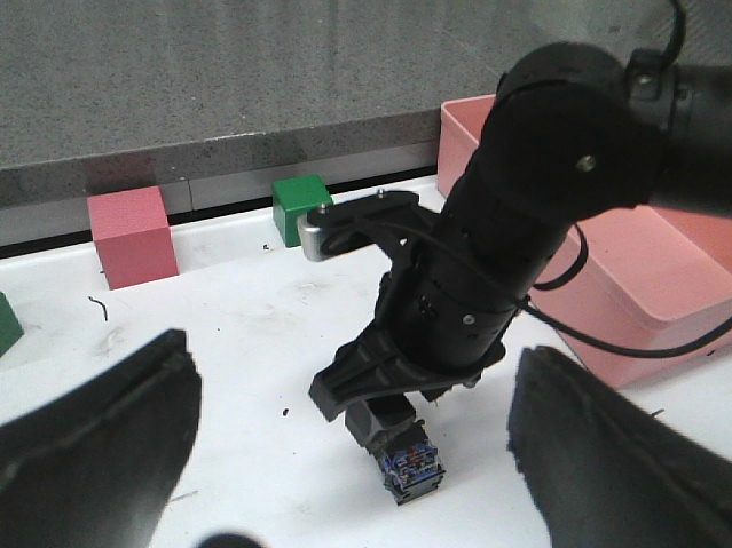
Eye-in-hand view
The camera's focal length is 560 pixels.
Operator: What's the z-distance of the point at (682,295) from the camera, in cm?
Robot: Looks like 54.2 cm.
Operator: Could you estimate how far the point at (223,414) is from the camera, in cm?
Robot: Estimated at 42.0 cm.
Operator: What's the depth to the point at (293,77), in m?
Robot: The depth is 0.611 m.
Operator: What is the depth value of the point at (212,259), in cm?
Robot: About 53.4 cm from the camera.
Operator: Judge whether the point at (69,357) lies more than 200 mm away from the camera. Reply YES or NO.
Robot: YES
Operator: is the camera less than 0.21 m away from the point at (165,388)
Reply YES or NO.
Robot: YES
